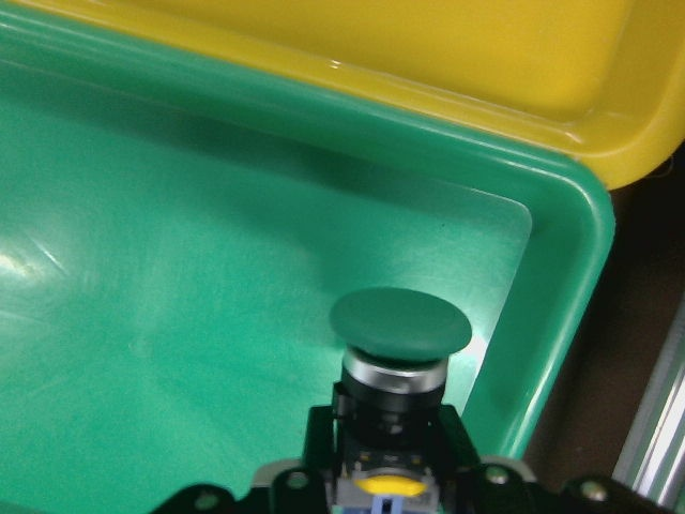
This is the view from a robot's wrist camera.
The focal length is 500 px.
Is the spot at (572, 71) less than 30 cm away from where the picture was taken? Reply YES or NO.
YES

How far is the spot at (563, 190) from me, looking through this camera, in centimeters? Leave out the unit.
18.0

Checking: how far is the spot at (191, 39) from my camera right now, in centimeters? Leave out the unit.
18.0

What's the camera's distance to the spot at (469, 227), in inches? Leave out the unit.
8.2

